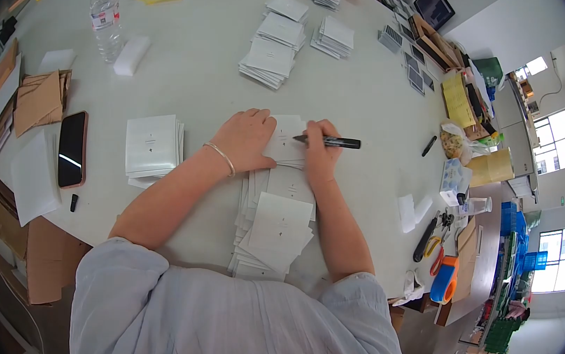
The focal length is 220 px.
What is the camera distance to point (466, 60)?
73.2 centimetres

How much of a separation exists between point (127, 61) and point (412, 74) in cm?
88.1

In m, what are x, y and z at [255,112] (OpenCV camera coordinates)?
(-0.045, -0.107, 0.347)

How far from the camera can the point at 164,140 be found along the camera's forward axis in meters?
0.30

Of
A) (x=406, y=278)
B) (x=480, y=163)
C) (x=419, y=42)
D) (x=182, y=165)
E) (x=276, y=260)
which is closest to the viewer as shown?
(x=182, y=165)

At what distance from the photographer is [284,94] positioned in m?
0.43

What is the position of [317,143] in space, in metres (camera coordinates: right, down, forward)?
(0.055, -0.051, 0.329)

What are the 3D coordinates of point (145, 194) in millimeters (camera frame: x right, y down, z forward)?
(-192, 26, 258)

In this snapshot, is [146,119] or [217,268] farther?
[217,268]

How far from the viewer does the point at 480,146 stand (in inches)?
21.03

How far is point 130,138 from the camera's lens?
0.929 ft

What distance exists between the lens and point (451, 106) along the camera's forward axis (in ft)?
2.13

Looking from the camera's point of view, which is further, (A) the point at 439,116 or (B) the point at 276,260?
(A) the point at 439,116

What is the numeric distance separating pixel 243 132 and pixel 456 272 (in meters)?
0.75

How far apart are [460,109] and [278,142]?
0.77m

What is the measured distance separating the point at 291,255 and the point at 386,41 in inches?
29.47

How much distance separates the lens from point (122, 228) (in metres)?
0.24

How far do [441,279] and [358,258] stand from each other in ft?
1.39

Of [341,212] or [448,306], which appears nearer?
[341,212]

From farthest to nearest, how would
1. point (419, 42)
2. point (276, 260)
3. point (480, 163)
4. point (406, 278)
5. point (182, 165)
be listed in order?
point (419, 42)
point (480, 163)
point (406, 278)
point (276, 260)
point (182, 165)

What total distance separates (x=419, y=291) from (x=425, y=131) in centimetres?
50.2

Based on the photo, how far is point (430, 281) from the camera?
1.656 ft

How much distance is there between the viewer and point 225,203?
0.37 metres
